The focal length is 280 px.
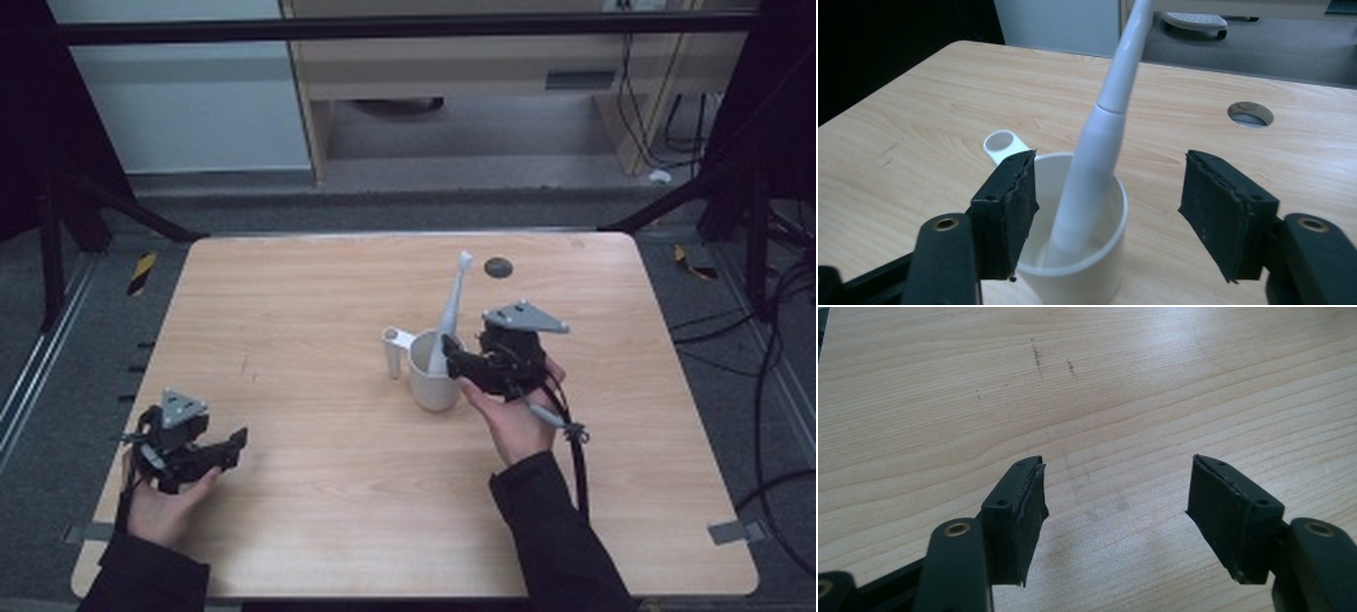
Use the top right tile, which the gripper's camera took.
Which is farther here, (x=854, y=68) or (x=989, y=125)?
(x=854, y=68)

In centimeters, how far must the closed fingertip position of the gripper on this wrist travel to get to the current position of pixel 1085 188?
3.4

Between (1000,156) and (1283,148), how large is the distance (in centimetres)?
28.1

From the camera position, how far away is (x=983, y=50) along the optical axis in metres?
0.52

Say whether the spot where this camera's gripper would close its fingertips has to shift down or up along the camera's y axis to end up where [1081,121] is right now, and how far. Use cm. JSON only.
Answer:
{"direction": "up", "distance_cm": 4.5}

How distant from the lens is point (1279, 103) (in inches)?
13.14

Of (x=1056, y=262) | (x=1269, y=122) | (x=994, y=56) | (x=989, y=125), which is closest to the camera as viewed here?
(x=1056, y=262)

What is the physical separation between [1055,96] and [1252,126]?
25.0 cm

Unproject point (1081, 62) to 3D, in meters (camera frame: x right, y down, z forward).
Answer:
(-0.009, -0.148, 0.452)

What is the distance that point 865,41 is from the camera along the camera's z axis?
39.82 inches

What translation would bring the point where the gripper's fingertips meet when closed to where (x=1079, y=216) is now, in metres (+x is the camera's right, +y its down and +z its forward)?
(-0.013, 0.028, 0.036)

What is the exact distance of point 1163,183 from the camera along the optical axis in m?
0.27

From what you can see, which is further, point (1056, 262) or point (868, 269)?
point (868, 269)

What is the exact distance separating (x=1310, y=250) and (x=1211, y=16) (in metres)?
1.87

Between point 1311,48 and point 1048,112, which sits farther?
point 1311,48

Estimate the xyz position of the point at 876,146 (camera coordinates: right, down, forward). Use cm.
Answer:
(-27.1, -0.7, 35.1)

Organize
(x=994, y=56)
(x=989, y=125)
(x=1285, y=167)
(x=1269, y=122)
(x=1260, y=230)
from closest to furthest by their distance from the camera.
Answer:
(x=1260, y=230) < (x=1285, y=167) < (x=1269, y=122) < (x=989, y=125) < (x=994, y=56)

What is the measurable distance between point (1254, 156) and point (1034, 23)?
1435 millimetres

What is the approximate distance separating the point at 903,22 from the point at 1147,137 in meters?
1.25

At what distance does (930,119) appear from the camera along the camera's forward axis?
0.38 m

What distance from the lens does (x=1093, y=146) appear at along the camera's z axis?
136 millimetres

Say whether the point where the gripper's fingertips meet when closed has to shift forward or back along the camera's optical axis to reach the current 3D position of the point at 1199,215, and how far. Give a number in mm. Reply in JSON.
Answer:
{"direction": "back", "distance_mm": 22}

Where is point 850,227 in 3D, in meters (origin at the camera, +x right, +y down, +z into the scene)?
(-0.233, 0.074, 0.270)

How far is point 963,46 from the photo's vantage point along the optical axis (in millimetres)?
542

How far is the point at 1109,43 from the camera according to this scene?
4.496 ft

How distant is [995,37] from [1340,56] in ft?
5.78

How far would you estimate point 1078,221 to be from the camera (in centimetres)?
14.9
